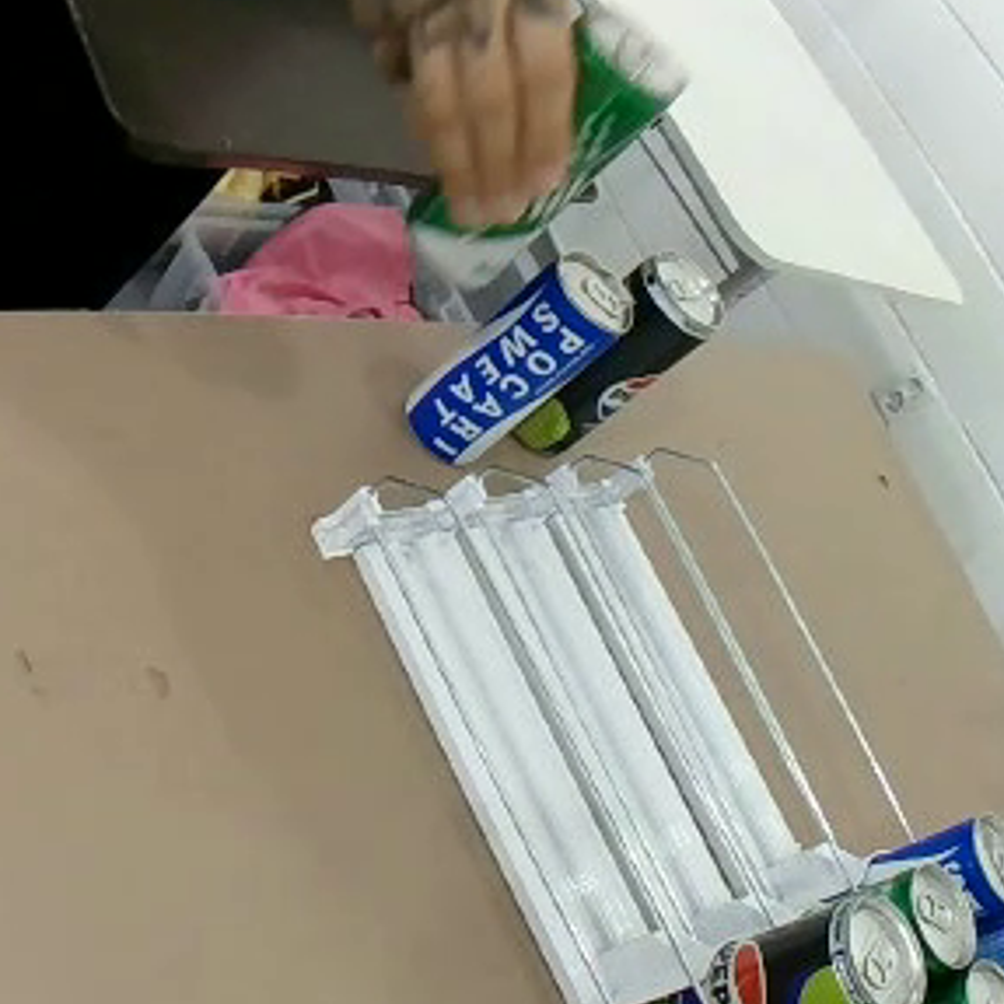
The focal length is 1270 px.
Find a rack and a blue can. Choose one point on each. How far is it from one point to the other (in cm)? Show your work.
Rack: pixel (641, 834), depth ≈ 64.6 cm
Blue can: pixel (564, 320), depth ≈ 60.6 cm
Gap across the image ≈ 25.8 cm
Depth gap = 64.6 - 60.6 = 4.0 cm
Distance = sqrt(gap across the image^2 + depth gap^2) = sqrt(25.8^2 + 4.0^2) = 26.1 cm
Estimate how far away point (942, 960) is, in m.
0.542
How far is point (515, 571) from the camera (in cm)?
67.3
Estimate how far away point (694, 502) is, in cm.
84.5
